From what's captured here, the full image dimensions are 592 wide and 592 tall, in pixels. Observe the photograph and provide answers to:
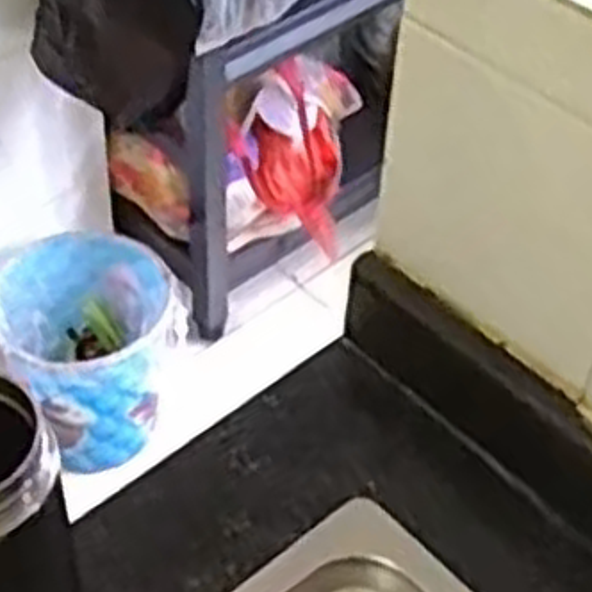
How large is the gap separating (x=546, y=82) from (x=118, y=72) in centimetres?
80.8

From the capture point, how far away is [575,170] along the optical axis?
551mm

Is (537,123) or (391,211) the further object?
(391,211)

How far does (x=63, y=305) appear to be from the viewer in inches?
59.51

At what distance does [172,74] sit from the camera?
4.042ft

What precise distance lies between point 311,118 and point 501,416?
83.5 cm

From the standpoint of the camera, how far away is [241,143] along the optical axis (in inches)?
59.88

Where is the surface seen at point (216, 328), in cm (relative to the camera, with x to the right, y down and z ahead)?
(-11.0, 4.5, 167.0)

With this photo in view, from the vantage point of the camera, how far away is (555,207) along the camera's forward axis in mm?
572

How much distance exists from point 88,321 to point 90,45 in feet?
1.377

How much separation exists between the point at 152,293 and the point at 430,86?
99.6 cm

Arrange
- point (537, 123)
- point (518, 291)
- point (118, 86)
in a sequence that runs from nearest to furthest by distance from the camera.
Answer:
point (537, 123), point (518, 291), point (118, 86)

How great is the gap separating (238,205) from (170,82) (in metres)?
0.391

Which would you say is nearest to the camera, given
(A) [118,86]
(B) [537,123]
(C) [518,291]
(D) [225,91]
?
(B) [537,123]

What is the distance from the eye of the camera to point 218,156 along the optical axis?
1469mm

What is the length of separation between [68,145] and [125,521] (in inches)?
36.92

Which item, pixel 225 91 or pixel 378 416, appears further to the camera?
pixel 225 91

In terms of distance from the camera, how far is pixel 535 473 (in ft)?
2.632

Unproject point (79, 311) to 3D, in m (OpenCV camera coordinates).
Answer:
(-0.276, 0.019, 1.523)

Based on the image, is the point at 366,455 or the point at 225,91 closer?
the point at 366,455

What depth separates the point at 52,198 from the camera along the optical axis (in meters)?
1.508

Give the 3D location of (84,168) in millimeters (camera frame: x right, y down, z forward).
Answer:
(-269, -162, 1513)

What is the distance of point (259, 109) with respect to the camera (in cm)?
149.9
